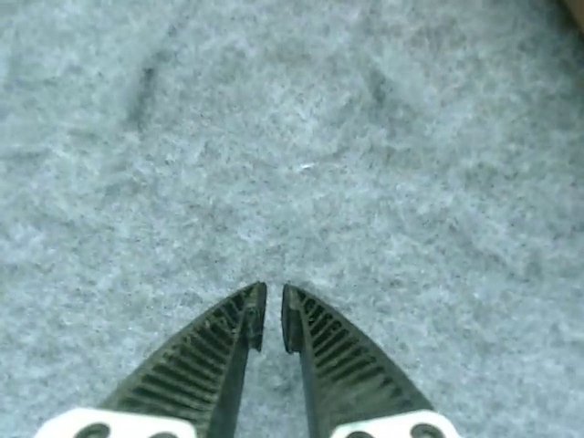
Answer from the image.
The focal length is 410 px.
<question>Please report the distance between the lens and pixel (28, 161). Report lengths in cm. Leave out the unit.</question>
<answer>15.3</answer>
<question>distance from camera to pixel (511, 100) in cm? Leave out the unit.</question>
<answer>13.8</answer>
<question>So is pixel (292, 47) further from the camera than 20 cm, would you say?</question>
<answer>no</answer>
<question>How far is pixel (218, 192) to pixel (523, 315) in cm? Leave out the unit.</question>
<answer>10.7</answer>
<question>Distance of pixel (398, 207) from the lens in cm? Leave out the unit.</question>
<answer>13.7</answer>
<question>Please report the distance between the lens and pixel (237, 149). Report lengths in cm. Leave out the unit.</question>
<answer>14.6</answer>
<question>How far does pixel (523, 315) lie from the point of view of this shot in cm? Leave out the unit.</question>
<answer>12.9</answer>
